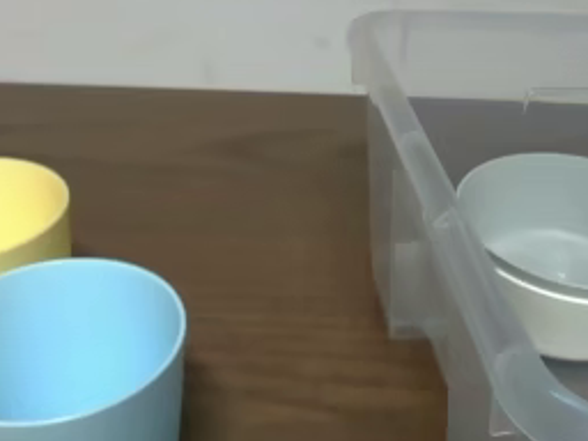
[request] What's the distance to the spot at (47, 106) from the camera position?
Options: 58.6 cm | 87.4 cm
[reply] 58.6 cm
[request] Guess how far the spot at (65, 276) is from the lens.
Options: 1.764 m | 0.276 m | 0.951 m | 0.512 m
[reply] 0.276 m
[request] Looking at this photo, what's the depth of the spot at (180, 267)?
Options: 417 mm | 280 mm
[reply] 417 mm
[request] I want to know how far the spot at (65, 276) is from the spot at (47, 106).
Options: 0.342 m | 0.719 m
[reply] 0.342 m
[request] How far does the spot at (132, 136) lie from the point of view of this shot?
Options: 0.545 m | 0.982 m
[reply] 0.545 m
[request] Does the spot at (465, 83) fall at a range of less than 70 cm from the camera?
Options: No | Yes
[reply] Yes
